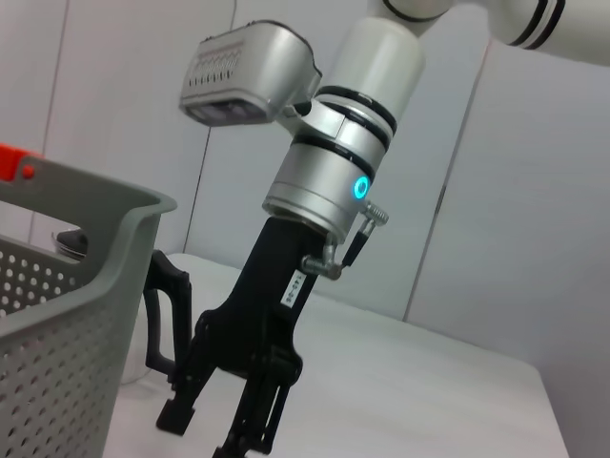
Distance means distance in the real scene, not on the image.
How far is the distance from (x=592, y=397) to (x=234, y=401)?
1.918 ft

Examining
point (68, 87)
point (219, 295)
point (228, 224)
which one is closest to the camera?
point (68, 87)

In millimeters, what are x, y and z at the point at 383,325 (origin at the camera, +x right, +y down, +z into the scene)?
(126, 138, 865)

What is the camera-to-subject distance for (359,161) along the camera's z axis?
1.209 ft

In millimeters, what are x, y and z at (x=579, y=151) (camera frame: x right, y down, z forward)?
(395, -116, 828)

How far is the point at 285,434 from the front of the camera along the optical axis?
503 mm

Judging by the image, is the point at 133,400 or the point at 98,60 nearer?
the point at 133,400

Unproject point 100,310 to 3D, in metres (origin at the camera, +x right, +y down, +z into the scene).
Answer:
(-0.102, 0.040, 0.302)

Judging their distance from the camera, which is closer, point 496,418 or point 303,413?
point 303,413

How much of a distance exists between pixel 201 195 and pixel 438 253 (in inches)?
15.96

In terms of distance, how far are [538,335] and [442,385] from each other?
0.813ft

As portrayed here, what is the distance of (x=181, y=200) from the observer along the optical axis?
946 millimetres

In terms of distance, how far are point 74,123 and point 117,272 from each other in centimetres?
40.5

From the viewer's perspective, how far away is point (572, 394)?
85.9 centimetres

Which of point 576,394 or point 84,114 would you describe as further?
point 576,394

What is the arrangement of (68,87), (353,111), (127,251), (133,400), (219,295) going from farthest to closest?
(219,295) → (68,87) → (133,400) → (353,111) → (127,251)

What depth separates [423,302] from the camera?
0.91 metres

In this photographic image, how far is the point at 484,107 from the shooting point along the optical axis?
0.86 meters

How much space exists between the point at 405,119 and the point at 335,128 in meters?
0.55

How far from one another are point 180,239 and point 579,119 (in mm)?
643

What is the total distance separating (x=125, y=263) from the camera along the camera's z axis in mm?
300

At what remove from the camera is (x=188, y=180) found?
949 millimetres

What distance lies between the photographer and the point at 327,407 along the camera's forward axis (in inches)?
22.44
